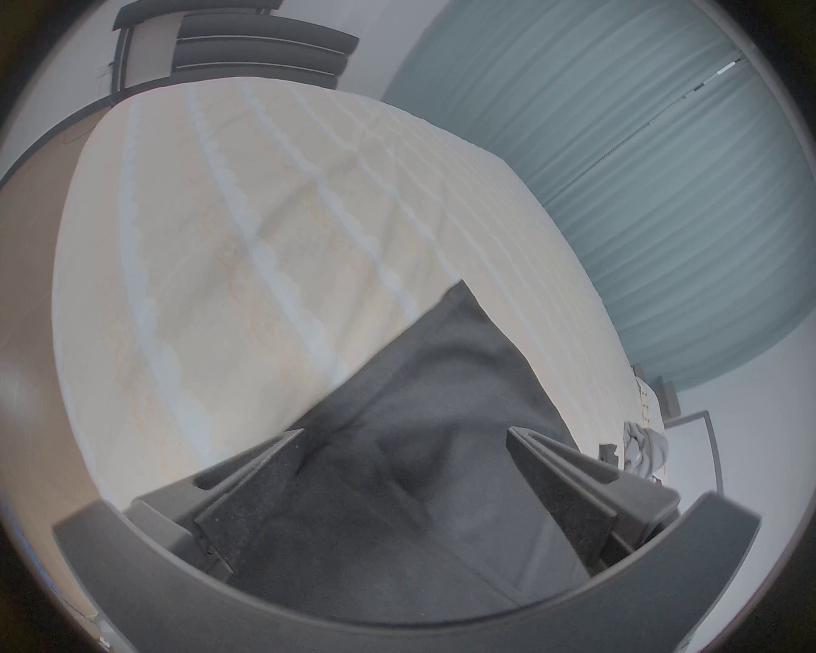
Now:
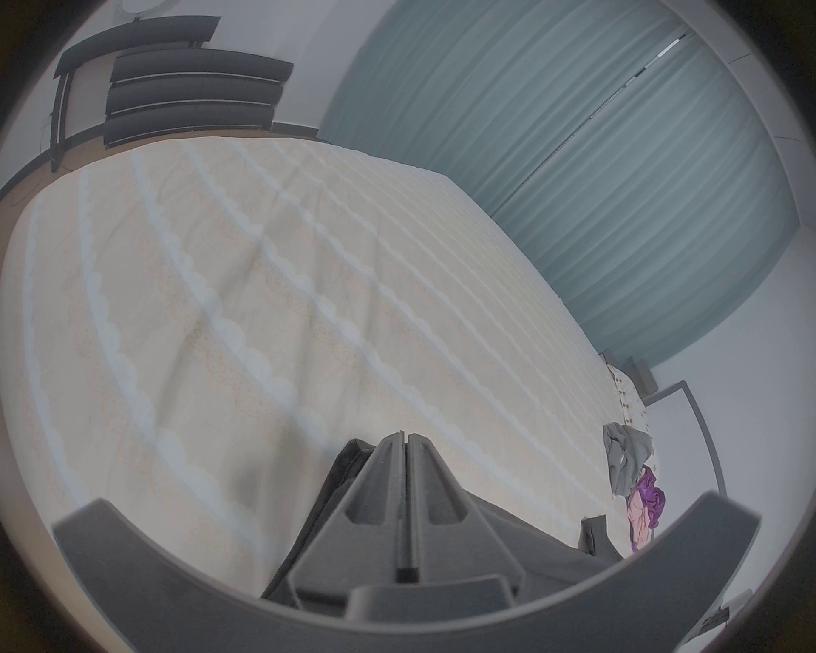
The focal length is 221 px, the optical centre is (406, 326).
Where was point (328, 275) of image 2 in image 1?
[408, 192]
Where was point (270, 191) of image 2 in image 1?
[359, 128]
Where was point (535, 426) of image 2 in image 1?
[565, 377]
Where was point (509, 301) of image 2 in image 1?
[552, 272]
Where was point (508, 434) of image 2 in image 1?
[542, 368]
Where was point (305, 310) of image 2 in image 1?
[391, 206]
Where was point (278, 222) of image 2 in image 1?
[368, 148]
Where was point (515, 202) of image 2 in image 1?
[567, 197]
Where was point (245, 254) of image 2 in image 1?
[345, 159]
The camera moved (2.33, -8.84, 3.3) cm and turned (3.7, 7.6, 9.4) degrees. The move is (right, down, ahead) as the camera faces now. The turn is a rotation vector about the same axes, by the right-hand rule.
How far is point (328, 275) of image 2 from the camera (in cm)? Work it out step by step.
In image 1: (408, 192)
Lens distortion: too large to triangulate
Depth ~ 21.0 cm
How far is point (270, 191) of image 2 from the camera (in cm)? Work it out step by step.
In image 1: (359, 128)
Lens distortion: too large to triangulate
Depth ~ 22.4 cm
